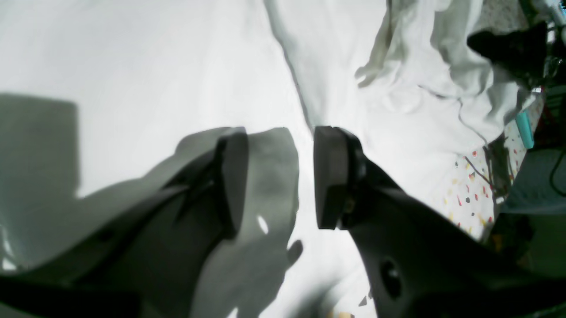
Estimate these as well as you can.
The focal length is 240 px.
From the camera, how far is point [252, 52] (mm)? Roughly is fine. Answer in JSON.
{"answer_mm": 147}
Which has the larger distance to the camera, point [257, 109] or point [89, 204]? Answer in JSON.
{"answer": "point [257, 109]"}
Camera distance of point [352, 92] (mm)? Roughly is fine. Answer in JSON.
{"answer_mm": 180}
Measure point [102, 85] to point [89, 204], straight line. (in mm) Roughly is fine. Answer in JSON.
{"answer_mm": 53}
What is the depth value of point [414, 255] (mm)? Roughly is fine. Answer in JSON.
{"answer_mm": 60}
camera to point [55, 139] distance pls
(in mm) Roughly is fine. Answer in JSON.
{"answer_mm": 98}
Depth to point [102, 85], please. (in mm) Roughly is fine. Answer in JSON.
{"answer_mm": 108}
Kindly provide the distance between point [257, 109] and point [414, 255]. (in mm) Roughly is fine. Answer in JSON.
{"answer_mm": 113}
